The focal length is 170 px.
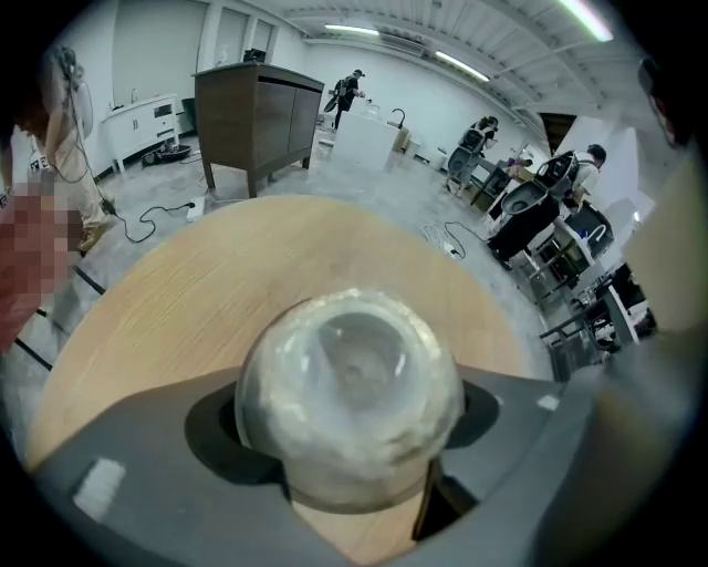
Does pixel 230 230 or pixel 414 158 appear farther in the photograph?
pixel 414 158

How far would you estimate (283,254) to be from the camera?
0.537 feet

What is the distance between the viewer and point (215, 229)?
0.519 feet

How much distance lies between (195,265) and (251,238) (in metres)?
0.065

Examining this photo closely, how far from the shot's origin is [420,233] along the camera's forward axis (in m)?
1.227

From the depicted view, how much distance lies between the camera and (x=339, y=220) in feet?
0.725

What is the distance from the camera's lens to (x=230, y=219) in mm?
172

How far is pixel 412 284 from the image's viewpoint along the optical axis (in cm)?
18.6

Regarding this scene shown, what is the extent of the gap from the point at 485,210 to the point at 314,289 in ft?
13.244

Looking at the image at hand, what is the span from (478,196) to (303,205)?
12.027ft

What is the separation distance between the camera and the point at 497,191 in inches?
102.18

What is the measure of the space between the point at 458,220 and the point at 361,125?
1652mm

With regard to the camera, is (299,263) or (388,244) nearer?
(299,263)

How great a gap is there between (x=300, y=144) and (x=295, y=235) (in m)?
1.362

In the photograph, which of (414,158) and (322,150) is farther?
(414,158)

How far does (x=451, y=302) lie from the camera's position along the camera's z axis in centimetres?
18.5

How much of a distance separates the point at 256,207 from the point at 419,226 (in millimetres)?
1345

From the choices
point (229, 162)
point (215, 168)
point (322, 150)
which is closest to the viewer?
point (229, 162)

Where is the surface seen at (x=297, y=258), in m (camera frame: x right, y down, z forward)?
(-0.055, -0.024, 0.165)

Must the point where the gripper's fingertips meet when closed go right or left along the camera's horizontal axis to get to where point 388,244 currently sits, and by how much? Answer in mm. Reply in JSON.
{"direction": "right", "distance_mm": 42}

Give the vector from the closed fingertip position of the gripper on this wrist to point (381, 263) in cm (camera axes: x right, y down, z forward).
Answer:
(2.7, -7.5, 8.2)

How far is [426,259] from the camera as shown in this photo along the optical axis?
8.68 inches

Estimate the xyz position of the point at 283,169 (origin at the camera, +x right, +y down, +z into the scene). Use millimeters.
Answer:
(-602, -997, 1270)

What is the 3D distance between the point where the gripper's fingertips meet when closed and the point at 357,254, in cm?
11.8

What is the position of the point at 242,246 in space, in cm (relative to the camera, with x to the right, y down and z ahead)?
(-11.3, -3.7, 15.6)

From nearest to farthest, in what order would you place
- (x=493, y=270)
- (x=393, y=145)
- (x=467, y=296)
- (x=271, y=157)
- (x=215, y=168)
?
(x=467, y=296)
(x=271, y=157)
(x=215, y=168)
(x=493, y=270)
(x=393, y=145)
